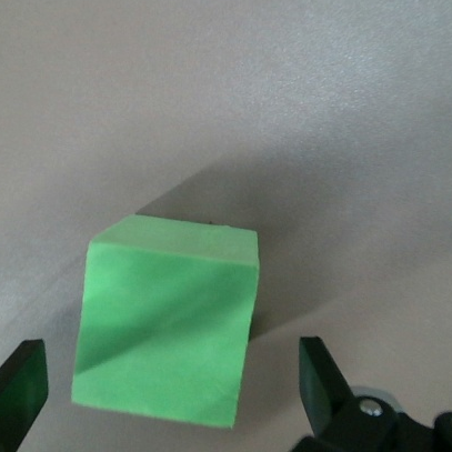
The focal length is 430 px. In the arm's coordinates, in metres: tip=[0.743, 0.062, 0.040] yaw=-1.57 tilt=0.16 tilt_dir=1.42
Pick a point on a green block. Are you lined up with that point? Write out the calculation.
Green block: pixel (166, 320)
Where the gripper would land: (174, 343)
Error right in the image ≈ 0.000 m
Error up in the image ≈ 0.015 m
Image right, in the arm's axes = (cos(yaw), sin(yaw)) = (cos(-1.57), sin(-1.57)) = (0.001, -1.000)
Image up, in the arm's axes = (-sin(yaw), cos(yaw)) = (1.000, 0.001)
Move = error right × image right + error up × image up = 0.000 × (0.001, -1.000) + 0.015 × (1.000, 0.001) = (0.015, 0.000) m
Goal = tip + move = (0.743, 0.062) + (0.015, 0.000) = (0.758, 0.062) m
Length of the move = √(0.015² + 0.000²) = 0.015 m
Lined up (within 0.02 m)? 0.015 < 0.02, so yes
